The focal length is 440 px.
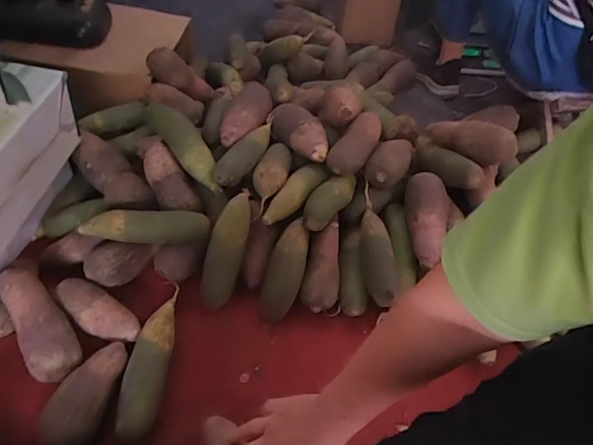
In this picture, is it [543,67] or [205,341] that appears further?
[543,67]

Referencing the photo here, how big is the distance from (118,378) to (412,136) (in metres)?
0.729

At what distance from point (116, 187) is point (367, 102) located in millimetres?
514

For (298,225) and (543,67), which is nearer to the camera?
(298,225)

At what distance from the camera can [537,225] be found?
253 mm

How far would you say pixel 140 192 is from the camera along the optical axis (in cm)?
78.2

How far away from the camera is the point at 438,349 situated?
36.5cm

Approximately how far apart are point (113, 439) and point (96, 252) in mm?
297

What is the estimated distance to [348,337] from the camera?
0.739 meters

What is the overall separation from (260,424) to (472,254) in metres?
0.344

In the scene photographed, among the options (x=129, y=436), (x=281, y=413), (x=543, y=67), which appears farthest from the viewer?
(x=543, y=67)

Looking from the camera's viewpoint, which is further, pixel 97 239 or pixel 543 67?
pixel 543 67

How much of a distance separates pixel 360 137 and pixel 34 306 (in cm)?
61.2

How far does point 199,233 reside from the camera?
0.739 meters

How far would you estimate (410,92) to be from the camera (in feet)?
4.350

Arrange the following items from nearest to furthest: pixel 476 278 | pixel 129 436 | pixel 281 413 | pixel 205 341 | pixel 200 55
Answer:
pixel 476 278 < pixel 281 413 < pixel 129 436 < pixel 205 341 < pixel 200 55

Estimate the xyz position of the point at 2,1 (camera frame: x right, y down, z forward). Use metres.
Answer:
(-0.669, -0.504, 0.991)

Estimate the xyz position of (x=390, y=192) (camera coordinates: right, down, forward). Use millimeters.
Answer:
(185, -59, 851)

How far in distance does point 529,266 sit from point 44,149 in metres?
0.695

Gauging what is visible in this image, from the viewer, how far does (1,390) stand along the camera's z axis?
0.668 metres

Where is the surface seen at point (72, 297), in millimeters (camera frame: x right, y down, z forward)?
(-348, 116, 676)

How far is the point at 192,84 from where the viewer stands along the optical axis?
3.238ft

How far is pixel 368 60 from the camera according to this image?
1.334 m
